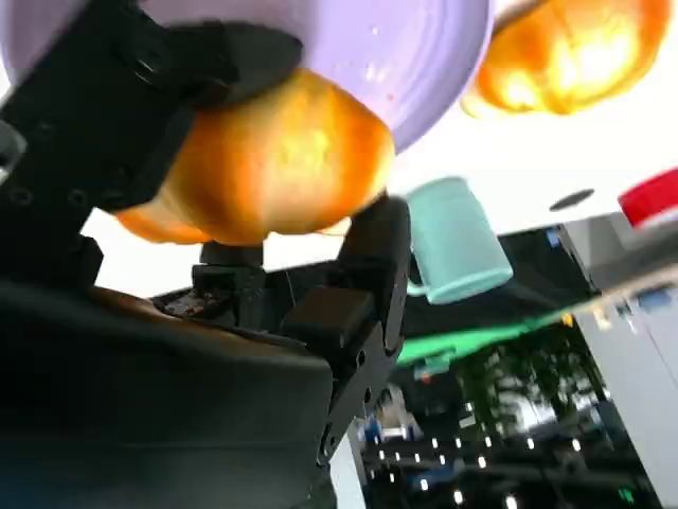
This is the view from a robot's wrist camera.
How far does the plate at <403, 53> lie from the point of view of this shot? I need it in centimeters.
20.9
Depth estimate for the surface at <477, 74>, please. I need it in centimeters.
22.0
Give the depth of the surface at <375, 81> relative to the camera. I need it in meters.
0.222
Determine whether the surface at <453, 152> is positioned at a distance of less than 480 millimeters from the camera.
yes
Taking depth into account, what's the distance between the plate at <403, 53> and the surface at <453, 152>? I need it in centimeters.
13.6
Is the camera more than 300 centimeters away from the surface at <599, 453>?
yes
